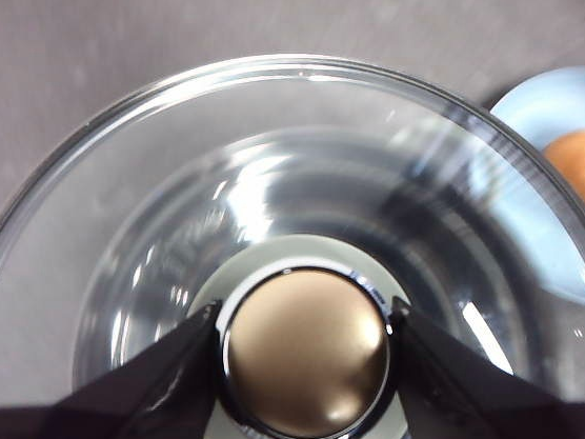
Tell me the distance from the camera to the spot at pixel <12, 244>. (in mm)
159 mm.
Tell me the distance from the camera to the spot at pixel <105, 96>. (in mm)
428 mm.
Tell me the distance from the camera to the spot at pixel <291, 220>. (in mm)
178 mm.
Tell me the distance from the camera to the spot at pixel <379, 338>. (in mm)
108 mm.
Tell me the distance from the camera to the spot at pixel <150, 265>. (in mm)
173 mm.
